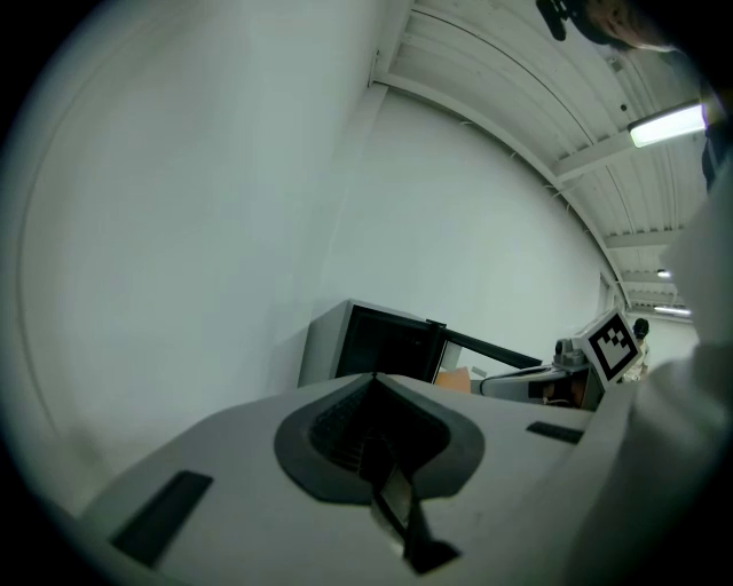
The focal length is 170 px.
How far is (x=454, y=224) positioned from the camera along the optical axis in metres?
1.064

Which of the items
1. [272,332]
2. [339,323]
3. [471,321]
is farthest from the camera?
[471,321]

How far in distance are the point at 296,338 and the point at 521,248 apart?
1806 mm

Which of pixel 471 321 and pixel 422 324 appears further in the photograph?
pixel 471 321

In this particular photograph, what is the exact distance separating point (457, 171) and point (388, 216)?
70.4 centimetres

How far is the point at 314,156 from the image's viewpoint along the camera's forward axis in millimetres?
653

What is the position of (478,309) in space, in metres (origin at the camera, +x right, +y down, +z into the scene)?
(0.751, 0.142, 1.106)

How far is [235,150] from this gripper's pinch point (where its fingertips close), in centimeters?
45.9

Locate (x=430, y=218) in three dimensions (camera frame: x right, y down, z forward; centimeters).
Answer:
(37.5, -46.3, 103.7)

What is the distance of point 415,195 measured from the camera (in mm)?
1018

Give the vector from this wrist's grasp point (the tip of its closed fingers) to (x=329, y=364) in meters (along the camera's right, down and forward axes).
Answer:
(-0.260, 0.393, 0.853)

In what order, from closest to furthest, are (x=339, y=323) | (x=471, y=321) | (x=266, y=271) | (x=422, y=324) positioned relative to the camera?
(x=266, y=271) < (x=422, y=324) < (x=339, y=323) < (x=471, y=321)

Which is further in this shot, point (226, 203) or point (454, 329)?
point (454, 329)

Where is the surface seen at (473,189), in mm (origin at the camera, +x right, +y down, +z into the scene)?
(768, -759, 1089)

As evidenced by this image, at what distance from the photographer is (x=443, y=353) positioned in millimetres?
631

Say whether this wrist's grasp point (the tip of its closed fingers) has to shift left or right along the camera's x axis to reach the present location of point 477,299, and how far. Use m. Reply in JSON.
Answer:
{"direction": "right", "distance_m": 0.729}

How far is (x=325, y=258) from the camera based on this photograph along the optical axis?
0.899m

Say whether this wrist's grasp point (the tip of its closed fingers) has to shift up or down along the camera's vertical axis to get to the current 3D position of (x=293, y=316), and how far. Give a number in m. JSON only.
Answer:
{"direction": "down", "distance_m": 0.088}

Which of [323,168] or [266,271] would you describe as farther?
[323,168]

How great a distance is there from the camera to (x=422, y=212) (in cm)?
102.7

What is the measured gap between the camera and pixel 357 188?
0.959 m

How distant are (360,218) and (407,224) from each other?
289 millimetres

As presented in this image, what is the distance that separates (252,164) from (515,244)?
170.5 centimetres

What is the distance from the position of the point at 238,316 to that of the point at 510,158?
2331mm

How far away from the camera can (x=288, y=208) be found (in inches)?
24.07

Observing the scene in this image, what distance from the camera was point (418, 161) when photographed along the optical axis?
1.017m

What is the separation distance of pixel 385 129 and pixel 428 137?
1.117ft
